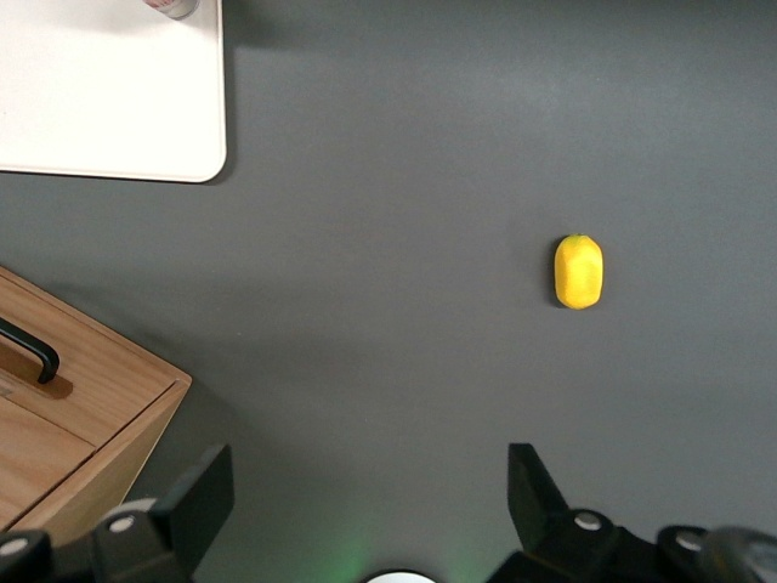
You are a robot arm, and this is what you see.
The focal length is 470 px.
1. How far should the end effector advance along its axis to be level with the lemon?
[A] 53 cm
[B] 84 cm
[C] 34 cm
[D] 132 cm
C
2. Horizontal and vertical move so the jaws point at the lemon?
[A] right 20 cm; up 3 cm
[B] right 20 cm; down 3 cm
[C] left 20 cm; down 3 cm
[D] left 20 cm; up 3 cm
A
